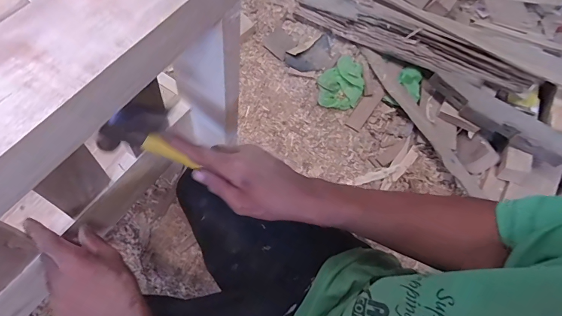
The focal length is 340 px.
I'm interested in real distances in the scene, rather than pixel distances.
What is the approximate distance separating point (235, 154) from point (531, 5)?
1249 mm

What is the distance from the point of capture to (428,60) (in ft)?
3.199

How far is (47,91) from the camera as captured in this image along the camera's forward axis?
0.734 feet

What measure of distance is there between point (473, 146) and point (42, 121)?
0.962m

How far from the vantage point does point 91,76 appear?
23.4 centimetres

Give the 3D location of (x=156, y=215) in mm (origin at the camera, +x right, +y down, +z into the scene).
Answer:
(-324, 149, 845)

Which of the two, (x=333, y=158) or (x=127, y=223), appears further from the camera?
(x=333, y=158)

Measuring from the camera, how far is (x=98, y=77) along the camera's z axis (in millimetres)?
238

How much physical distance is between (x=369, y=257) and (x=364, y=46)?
690 millimetres

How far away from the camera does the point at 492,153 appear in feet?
2.999

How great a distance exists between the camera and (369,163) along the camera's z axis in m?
0.932

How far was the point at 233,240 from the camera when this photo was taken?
1.766 ft

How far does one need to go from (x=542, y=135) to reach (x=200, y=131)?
31.97 inches

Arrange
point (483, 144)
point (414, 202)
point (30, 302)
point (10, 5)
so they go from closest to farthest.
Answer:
point (414, 202) → point (30, 302) → point (10, 5) → point (483, 144)

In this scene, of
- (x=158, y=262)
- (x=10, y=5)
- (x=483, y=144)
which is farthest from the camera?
(x=483, y=144)

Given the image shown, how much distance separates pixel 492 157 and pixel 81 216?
936 mm

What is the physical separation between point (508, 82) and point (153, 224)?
978 millimetres

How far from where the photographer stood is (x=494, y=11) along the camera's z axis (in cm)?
115.5

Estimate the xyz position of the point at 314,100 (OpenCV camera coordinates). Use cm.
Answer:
(9.0, -16.0, 96.9)

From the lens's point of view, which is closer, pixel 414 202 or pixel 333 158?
pixel 414 202

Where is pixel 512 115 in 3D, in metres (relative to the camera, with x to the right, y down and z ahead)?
(0.556, -0.102, 0.893)

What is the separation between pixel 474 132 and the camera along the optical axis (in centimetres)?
93.3
